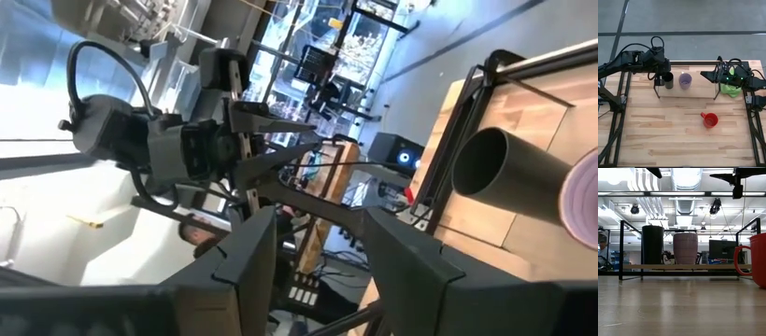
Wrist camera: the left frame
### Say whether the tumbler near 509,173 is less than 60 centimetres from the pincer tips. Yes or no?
yes

